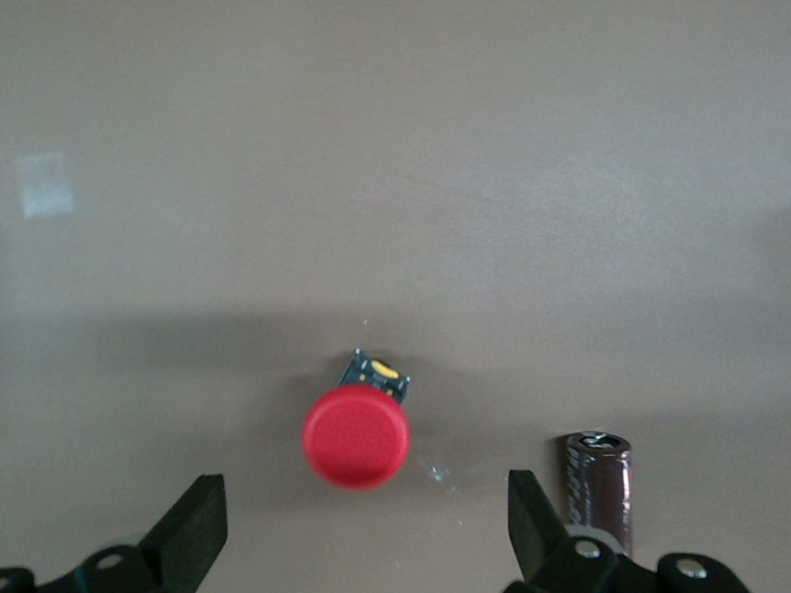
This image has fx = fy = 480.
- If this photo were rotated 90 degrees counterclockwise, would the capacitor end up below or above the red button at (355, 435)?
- Above
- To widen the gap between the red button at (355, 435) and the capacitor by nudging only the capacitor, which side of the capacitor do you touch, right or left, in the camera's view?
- Left
